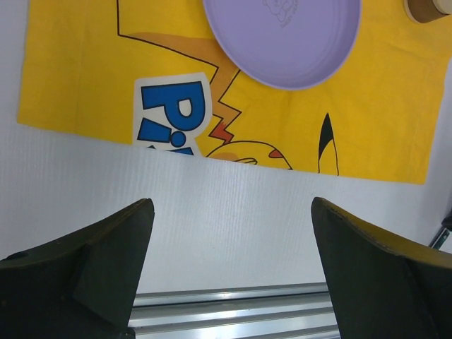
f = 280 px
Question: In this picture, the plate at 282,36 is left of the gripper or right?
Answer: Right

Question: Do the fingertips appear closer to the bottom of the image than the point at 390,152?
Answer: Yes

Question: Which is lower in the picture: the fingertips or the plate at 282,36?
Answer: The fingertips

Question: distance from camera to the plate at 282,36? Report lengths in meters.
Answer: 0.321 m

